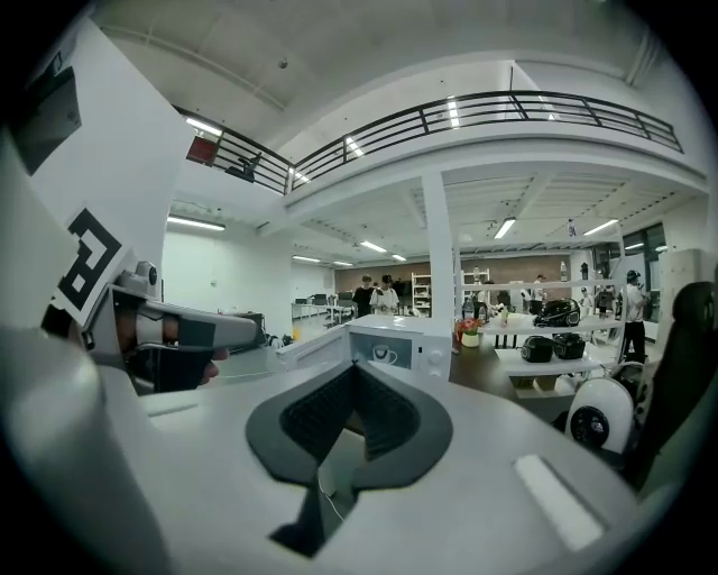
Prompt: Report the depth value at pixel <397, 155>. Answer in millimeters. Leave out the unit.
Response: 1562

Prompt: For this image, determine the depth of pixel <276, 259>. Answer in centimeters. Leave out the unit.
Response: 388.1

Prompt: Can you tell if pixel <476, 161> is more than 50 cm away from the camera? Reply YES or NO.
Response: YES

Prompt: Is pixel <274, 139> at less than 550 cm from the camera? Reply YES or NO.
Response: YES

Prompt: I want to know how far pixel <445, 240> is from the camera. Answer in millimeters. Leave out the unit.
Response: 1438

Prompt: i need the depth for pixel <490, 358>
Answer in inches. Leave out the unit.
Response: 29.0

